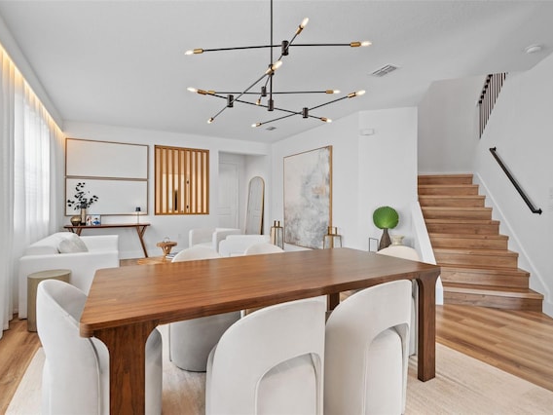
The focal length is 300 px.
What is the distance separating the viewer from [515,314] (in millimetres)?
3173

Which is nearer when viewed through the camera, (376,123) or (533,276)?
(533,276)

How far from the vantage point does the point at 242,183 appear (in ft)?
28.8

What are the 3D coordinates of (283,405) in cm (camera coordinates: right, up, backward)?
(3, -75, -112)

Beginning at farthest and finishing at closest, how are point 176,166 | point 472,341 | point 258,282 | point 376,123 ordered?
1. point 176,166
2. point 376,123
3. point 472,341
4. point 258,282

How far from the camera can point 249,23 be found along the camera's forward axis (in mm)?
2551

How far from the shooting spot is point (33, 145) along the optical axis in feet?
12.1

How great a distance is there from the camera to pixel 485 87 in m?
5.60

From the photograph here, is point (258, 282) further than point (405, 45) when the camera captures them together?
No

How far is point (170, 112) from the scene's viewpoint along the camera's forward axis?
5.03 metres

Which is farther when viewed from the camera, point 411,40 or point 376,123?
point 376,123

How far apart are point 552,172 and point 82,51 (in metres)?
5.07

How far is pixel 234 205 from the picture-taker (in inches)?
340

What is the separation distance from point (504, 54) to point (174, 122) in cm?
499

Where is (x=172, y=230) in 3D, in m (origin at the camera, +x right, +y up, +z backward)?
(-2.31, -0.51, -6.56)

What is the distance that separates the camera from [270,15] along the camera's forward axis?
2441 millimetres

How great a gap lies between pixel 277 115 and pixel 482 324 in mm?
4144

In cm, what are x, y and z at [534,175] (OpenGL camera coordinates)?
(300, 37, -352)

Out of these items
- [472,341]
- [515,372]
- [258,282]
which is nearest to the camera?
[258,282]

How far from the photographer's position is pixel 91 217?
5.64 m

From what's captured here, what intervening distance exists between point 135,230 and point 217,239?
6.80 ft

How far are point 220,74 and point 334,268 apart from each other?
2757mm

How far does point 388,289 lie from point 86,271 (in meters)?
3.17
